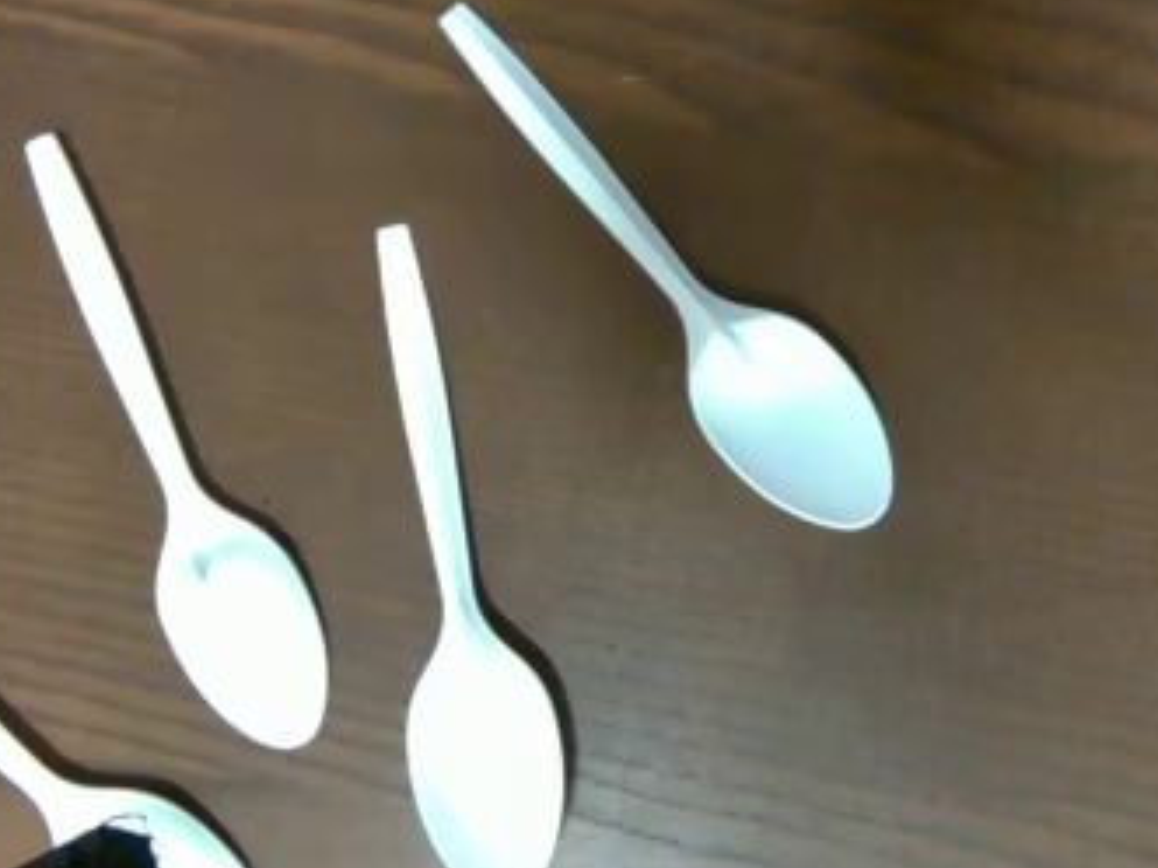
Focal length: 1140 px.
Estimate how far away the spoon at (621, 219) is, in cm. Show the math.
True size ≈ 16.8 cm
Opposite edges: (445, 14), (877, 519)
Size in pixels = √((877 − 445)² + (519 − 14)²) = 665 px
Distance = focal length × true size / size in pixels = 1140 × 16.8 / 665 = 28.8 cm
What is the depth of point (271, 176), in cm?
28.9
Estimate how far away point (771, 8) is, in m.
0.286
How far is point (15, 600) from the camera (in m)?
0.288
